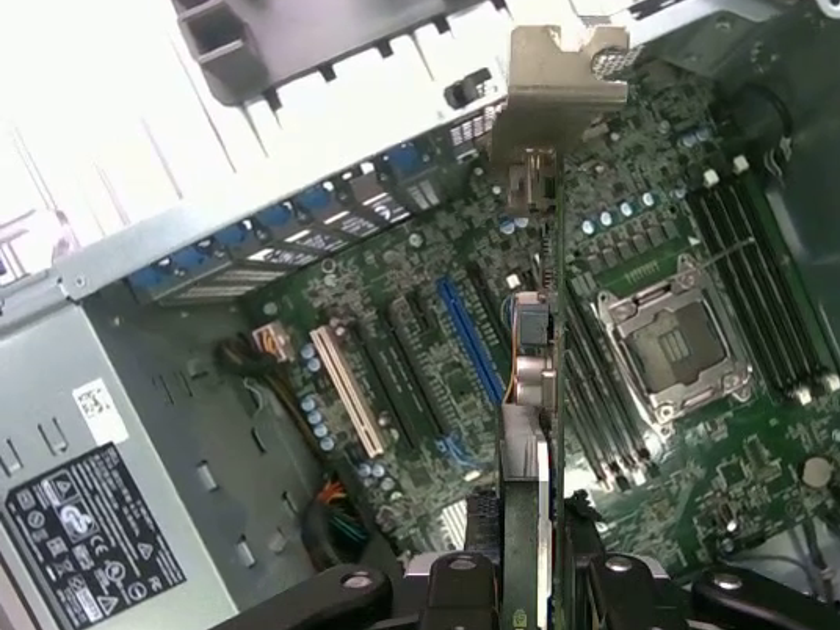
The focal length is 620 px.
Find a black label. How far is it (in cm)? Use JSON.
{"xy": [99, 552], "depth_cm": 24.4}
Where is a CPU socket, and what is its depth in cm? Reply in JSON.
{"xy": [677, 345], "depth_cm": 39.0}
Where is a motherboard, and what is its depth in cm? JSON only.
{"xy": [715, 434], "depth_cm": 39.6}
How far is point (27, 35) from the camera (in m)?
0.39
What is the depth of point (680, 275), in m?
0.39
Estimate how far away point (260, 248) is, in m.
0.28
